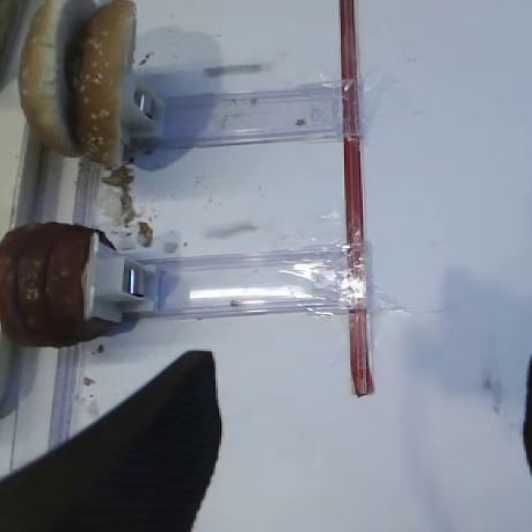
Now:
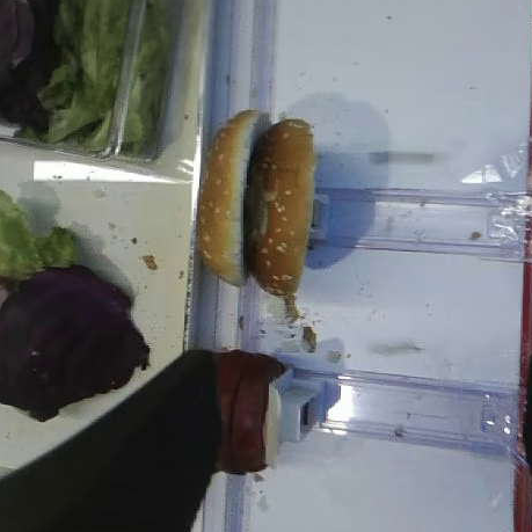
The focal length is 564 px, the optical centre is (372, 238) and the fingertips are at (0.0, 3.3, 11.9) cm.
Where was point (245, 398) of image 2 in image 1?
[63, 248]
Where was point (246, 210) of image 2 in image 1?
[67, 55]
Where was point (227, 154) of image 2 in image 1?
out of view
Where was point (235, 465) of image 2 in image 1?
[51, 319]
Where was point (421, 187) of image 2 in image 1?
[250, 89]
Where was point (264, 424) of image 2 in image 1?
[84, 274]
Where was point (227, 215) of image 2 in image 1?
[43, 41]
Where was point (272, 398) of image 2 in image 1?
[94, 253]
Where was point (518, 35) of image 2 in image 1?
out of view
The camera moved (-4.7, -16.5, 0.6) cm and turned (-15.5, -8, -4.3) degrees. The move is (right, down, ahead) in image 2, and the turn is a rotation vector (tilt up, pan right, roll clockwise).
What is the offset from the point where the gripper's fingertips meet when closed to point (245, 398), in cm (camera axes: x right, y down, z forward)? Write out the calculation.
In image 1: (63, 248)
Lens distortion: small
Corrected for the turn = (63, 248) rotated by (15.5, 8, 4.3) degrees = (156, 76)
Disparity in y = 76 - 398 = -322 px
Pixels from centre = 76 - 238 = -162 px
Depth = (focal length * move down - pixels from centre * move ahead) / disparity = (564 * (-16.5) - (-162) * 0.6) / (-322) = (-9306 - (-97.2)) / (-322) = -9208.8 / (-322) = 28.6 cm
Right of the camera = (x - centre x) * depth / focal length = (245 - 372) * 28.6 / 564 = -6.4 cm
Down from the camera = (y - centre y) * depth / focal length = (398 - 238) * 28.6 / 564 = 8.1 cm
From the fingertips = (right, down, depth) - fingertips = (-6.4, 8.1, 28.6) - (0.0, 3.3, 11.9) = (-6.4, 4.8, 16.7) cm
Would closing now pinch that exact spot? no
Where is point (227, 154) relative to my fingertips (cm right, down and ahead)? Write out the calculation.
In image 1: out of view, so can't triangulate
Depth by eye: about 25.2 cm
Right of the camera = (x - centre x) * depth / focal length = (227 - 372) * 25.2 / 564 = -6.5 cm
Down from the camera = (y - centre y) * depth / focal length = (154 - 238) * 25.2 / 564 = -3.8 cm
From the fingertips = (right, down, depth) - fingertips = (-6.5, -3.8, 25.2) - (0.0, 3.3, 11.9) = (-6.5, -7.1, 13.3) cm
Would closing now pinch that exact spot? no
